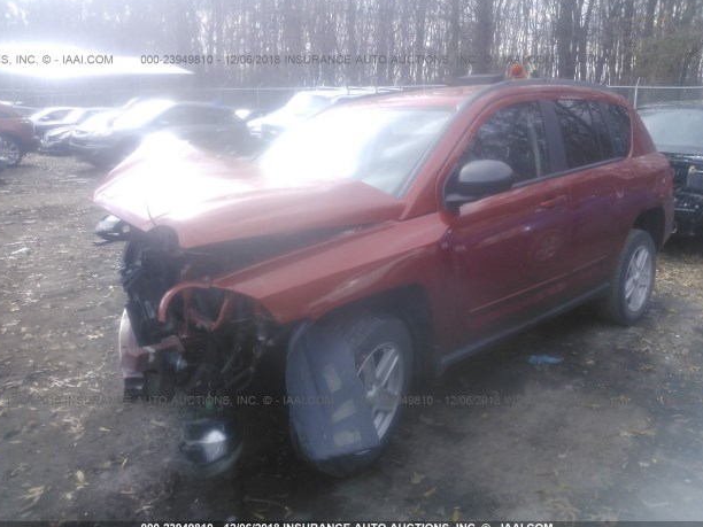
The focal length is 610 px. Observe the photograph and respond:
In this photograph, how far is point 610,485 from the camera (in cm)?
291

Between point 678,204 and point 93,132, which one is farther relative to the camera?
point 93,132

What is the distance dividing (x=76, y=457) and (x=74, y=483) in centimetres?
24

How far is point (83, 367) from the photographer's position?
418cm

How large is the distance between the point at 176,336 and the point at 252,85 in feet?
93.3

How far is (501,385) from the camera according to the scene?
3898 millimetres

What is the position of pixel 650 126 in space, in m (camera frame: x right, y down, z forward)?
(3.61, -1.65, 7.29)

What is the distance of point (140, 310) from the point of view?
3058 mm

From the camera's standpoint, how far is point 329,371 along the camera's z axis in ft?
8.82

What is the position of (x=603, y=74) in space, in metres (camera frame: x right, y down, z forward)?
(9.46, -7.11, 22.65)

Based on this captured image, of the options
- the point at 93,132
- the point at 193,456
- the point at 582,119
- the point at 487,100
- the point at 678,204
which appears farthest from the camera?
the point at 93,132

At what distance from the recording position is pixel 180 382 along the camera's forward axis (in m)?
2.67

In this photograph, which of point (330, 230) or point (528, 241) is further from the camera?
point (528, 241)

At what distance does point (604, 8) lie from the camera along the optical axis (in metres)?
23.0

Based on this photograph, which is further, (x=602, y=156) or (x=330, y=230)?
(x=602, y=156)

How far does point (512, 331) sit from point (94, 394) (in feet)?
8.68

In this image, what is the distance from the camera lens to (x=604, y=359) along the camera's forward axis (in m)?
4.26

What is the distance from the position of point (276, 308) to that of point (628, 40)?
23.7 metres

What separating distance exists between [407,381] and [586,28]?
23210 mm

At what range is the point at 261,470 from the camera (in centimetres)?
303

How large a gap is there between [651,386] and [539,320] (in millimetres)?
816

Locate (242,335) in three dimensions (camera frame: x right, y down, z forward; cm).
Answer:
(-46, 31, 259)

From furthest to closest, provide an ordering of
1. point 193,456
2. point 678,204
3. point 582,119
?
1. point 678,204
2. point 582,119
3. point 193,456
